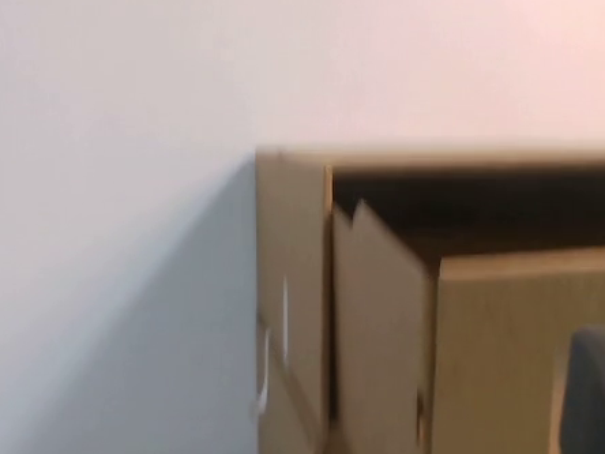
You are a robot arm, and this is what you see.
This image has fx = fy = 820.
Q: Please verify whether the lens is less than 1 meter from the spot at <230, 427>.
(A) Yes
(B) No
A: (A) Yes
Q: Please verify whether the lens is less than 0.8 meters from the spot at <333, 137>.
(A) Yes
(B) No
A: (A) Yes
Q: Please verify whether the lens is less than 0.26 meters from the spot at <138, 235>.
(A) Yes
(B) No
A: (B) No
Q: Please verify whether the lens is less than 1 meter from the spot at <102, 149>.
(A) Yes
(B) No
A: (A) Yes
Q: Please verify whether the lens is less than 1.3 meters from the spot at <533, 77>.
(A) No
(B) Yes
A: (B) Yes
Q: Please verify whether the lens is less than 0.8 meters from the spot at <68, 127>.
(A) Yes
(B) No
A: (A) Yes
